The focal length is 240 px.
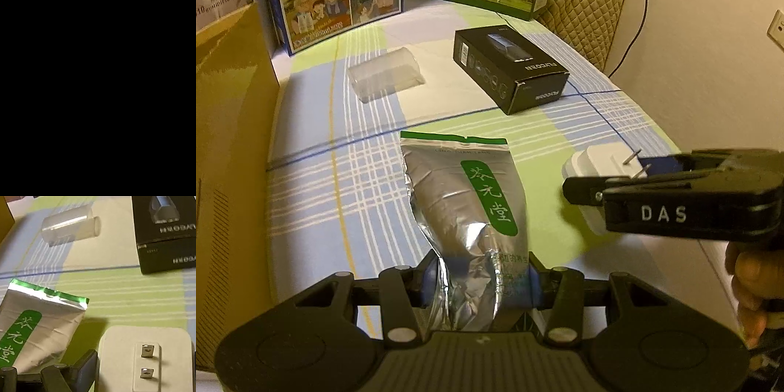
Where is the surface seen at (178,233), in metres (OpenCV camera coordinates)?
(0.078, -0.061, 0.225)

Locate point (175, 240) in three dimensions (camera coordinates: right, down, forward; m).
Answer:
(0.075, -0.053, 0.223)

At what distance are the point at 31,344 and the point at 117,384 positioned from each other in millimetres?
88

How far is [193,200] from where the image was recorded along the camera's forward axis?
0.259m

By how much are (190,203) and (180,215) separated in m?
0.031

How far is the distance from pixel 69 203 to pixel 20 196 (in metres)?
0.160

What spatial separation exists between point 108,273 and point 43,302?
0.319 feet

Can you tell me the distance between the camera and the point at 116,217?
0.354 meters

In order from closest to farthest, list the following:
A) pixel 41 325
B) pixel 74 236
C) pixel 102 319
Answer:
pixel 41 325 < pixel 102 319 < pixel 74 236

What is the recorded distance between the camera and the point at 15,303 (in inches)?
8.16

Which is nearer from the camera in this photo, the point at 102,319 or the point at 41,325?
the point at 41,325

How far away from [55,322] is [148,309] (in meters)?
0.091

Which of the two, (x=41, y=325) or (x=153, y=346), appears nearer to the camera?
(x=153, y=346)

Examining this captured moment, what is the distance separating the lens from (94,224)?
1.086ft

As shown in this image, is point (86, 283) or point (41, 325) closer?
point (41, 325)

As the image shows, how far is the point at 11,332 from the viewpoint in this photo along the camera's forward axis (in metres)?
0.182

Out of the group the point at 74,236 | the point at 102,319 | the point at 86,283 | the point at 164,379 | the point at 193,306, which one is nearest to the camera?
the point at 164,379

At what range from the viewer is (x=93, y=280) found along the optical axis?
0.278m

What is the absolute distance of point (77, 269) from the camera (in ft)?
0.980

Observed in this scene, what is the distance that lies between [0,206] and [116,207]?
20.9cm

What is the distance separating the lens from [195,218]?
0.774ft

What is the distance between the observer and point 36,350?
17.5 cm

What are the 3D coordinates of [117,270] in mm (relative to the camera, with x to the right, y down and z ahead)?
(22, -27, 278)
